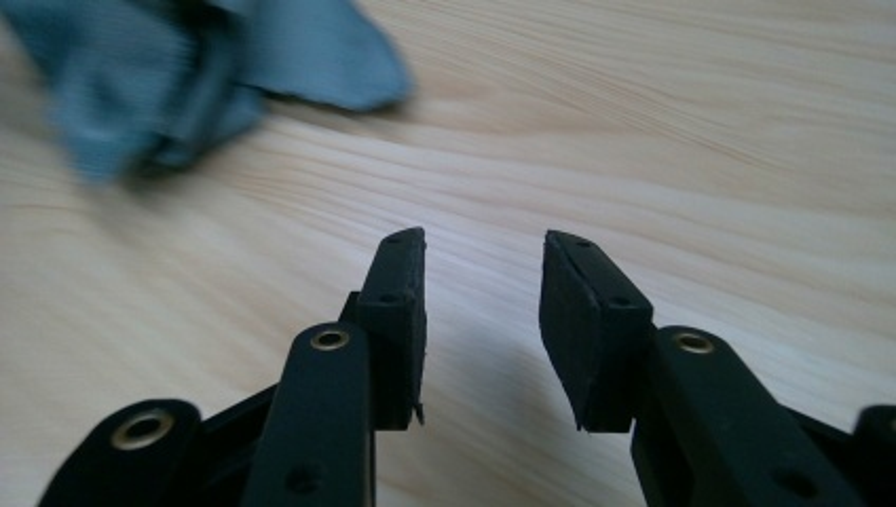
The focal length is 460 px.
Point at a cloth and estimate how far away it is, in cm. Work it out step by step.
Location: (191, 72)
Edge pixels: (49, 90), (413, 90)
Size in the image = 413 − 49 = 364 px
Physical size ≈ 12.7 cm
Distance from the camera = focal length × physical size ÷ size in the image = 460 × 12.7 ÷ 364 = 16.0 cm
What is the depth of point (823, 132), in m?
0.155
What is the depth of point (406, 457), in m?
0.113
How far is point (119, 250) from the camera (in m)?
0.150
